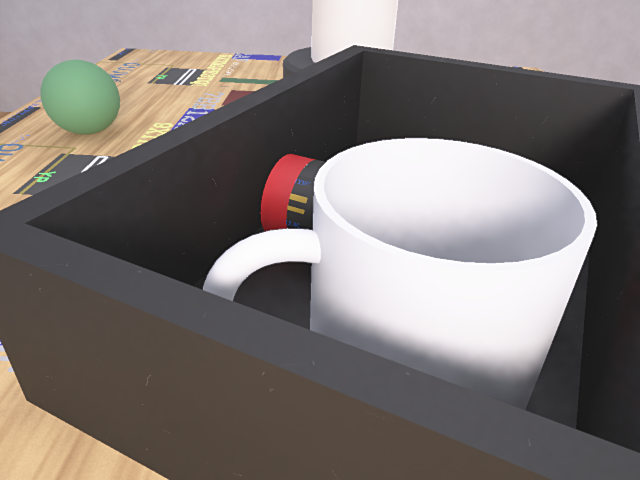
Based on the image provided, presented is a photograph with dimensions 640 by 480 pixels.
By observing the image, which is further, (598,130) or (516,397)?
(598,130)

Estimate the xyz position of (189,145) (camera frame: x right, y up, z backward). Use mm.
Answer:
(-56, 40, -214)

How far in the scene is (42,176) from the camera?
1.125ft

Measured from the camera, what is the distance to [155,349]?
12.8cm

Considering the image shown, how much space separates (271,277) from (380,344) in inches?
4.68

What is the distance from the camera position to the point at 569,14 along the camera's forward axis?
2299 millimetres

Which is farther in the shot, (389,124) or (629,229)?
(389,124)

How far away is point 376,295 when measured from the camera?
133 mm

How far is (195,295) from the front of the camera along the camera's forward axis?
0.13 meters

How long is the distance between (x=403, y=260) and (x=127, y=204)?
0.12m

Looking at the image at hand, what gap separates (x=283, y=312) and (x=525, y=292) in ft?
0.42

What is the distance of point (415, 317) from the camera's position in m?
0.13

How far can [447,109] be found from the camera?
35.4cm

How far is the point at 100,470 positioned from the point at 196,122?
5.73 inches

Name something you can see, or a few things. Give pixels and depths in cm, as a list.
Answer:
- ball [80,97]: 37.1 cm

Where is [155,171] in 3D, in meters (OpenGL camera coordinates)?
(-0.065, 0.027, -0.199)

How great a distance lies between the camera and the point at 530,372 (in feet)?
0.49

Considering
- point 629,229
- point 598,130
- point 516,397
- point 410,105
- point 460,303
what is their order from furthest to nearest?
point 410,105, point 598,130, point 629,229, point 516,397, point 460,303
